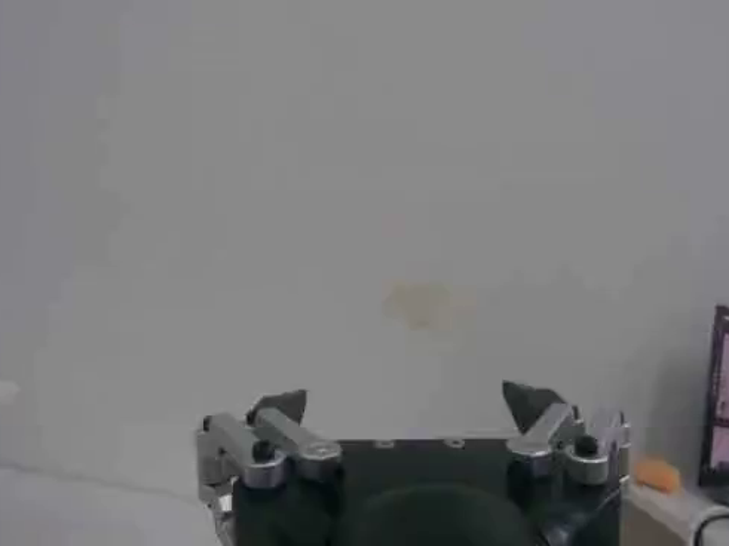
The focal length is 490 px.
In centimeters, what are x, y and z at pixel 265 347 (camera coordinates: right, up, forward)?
(-13.3, -10.1, 66.0)

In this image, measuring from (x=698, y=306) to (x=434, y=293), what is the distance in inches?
17.13

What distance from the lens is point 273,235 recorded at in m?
0.66

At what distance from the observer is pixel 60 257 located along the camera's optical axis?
64.8cm

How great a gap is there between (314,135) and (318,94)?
0.188 ft

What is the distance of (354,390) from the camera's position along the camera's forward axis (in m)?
0.67

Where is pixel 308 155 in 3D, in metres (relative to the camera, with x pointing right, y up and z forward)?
(-0.076, 0.160, 0.666)

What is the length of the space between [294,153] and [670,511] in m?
0.65

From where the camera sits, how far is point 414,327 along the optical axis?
0.68 metres

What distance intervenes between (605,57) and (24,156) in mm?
833

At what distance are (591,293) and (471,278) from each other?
192 millimetres

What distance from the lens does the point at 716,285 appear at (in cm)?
74.2

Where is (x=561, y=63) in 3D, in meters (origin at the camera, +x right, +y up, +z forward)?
(0.295, 0.312, 0.708)

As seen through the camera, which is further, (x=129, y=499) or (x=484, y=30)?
(x=484, y=30)

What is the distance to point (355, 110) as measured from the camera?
673mm

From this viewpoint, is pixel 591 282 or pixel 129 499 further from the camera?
pixel 591 282

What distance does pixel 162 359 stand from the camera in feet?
2.12

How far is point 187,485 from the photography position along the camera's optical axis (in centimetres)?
64.6

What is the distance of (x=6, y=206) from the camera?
65.0 cm

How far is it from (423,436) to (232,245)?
377 mm
